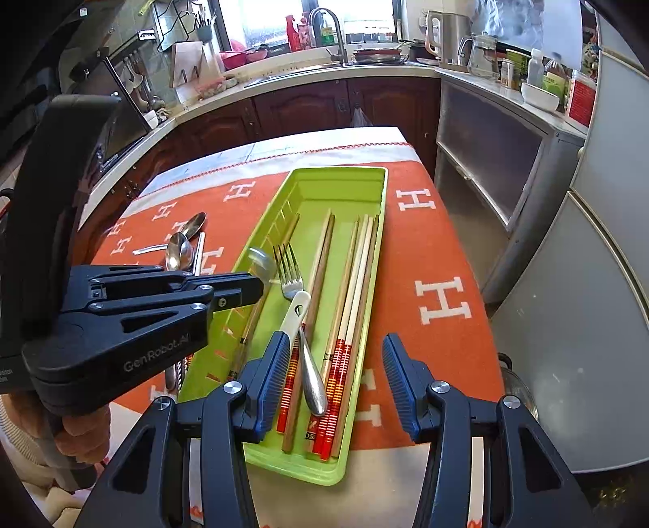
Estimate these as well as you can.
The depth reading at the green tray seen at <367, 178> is 28 cm.
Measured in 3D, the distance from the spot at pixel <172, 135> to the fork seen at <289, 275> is 97 cm.
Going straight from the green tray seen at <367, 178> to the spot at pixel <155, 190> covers 53 cm.
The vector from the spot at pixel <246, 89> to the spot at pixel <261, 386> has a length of 102 cm.
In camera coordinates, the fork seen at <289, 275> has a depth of 23 cm.
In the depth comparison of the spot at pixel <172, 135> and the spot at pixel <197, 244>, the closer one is the spot at pixel <197, 244>.
